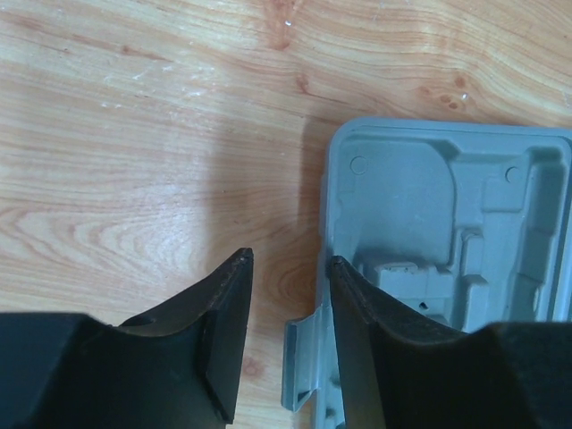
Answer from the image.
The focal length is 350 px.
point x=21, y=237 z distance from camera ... 0.152 m
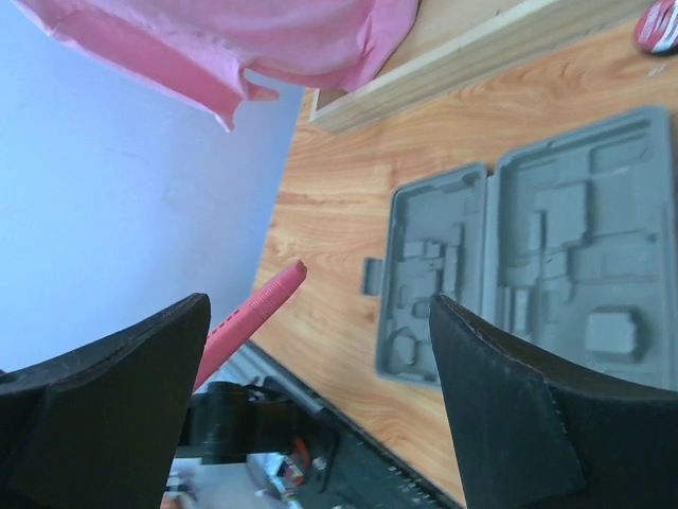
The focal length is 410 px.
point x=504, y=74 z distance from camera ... 0.394 m
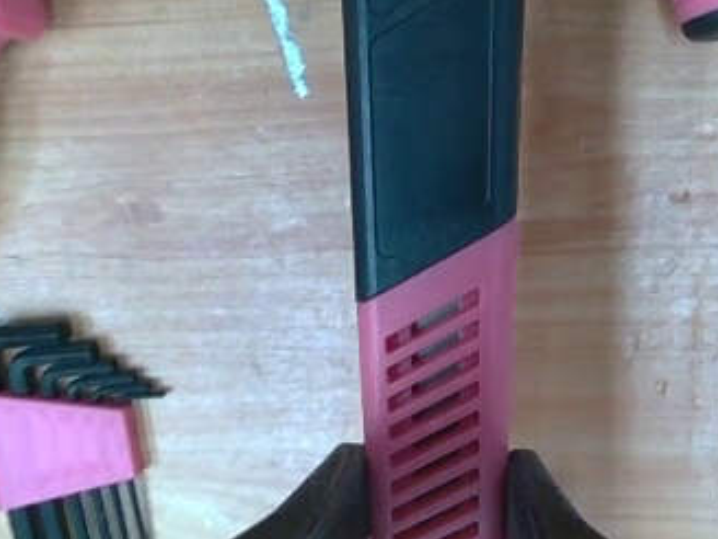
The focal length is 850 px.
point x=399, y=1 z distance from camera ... 0.115 m
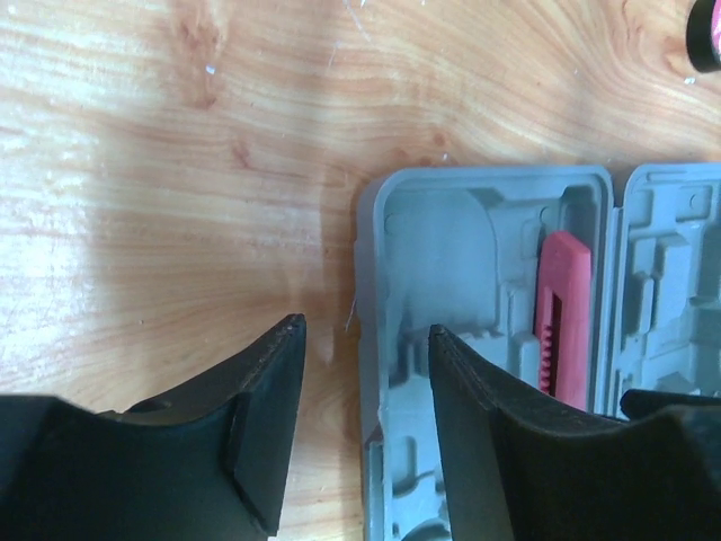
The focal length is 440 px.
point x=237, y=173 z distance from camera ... 0.141 m
